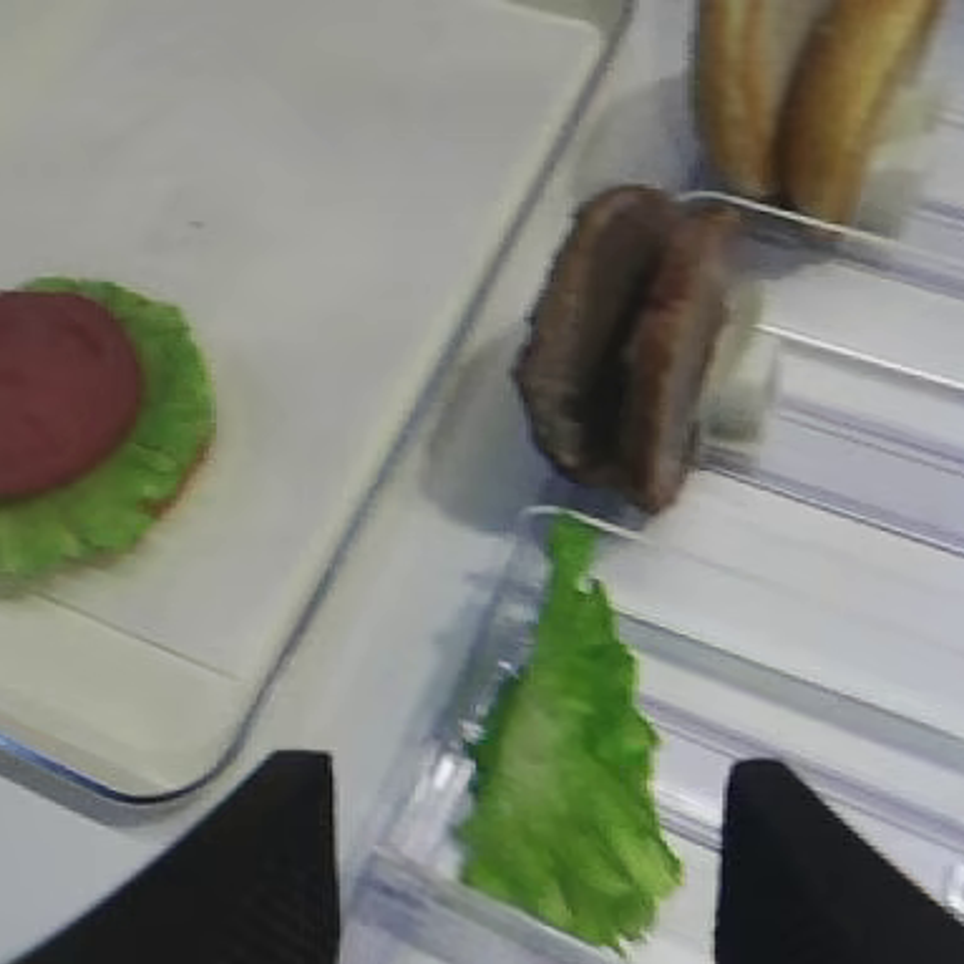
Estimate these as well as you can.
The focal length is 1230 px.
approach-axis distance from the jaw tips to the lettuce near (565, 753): 16 cm
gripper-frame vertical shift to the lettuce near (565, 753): 8 cm down
